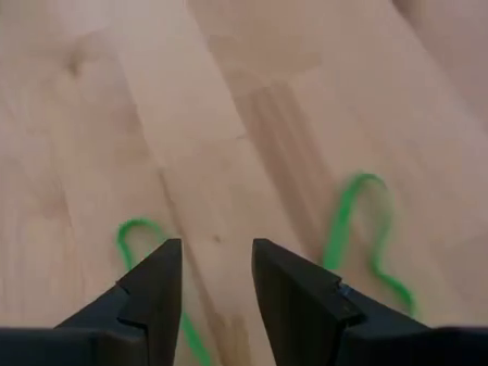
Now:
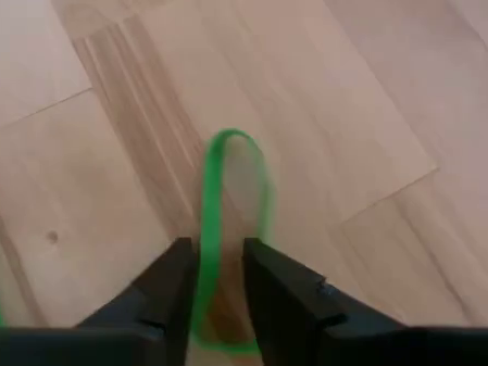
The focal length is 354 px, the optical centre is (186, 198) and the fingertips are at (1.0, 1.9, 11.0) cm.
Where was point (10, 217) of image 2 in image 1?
[186, 223]
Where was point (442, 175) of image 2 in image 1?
out of view
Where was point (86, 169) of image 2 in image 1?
[241, 193]
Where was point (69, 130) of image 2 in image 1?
[230, 164]
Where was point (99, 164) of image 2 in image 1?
[251, 191]
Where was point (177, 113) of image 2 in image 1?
[315, 157]
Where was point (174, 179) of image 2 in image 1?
[310, 206]
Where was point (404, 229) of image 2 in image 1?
out of view
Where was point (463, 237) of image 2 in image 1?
out of view
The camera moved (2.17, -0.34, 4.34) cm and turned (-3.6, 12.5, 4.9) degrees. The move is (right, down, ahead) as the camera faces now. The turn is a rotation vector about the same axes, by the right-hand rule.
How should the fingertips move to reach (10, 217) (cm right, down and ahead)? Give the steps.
In image 1: (186, 223)
Lens distortion: small
With the camera's turn undone = (186, 223) rotated by (3.6, -12.5, -4.9) degrees = (109, 204)
Parallax in x = 109 - 10 = 99 px
Pixels from centre = 109 - 186 = -77 px
Depth = (focal length * move right - pixels from centre * move ahead) / parallax = (354 * 2.17 - (-77) * 4.34) / 99 = (768.18 - (-334.18)) / 99 = 1102.36 / 99 = 11.1 cm
Right of the camera = (x - centre x) * depth / focal length = (10 - 186) * 11.1 / 354 = -5.5 cm
Down from the camera = (y - centre y) * depth / focal length = (217 - 198) * 11.1 / 354 = 0.6 cm
From the fingertips = (right, down, depth) - fingertips = (-5.5, 0.6, 11.1) - (1.0, 1.9, 11.0) = (-6.5, -1.3, 0.1) cm
Between the fingers? no
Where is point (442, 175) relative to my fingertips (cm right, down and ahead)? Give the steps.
In image 1: out of view, so can't triangulate
Depth ~ 11.8 cm
Right of the camera ~ 8.7 cm
Down from the camera ~ -0.8 cm
From the fingertips = (right, down, depth) - fingertips = (8.7, -0.8, 11.8) - (1.0, 1.9, 11.0) = (7.7, -2.7, 0.8) cm
Between the fingers? no
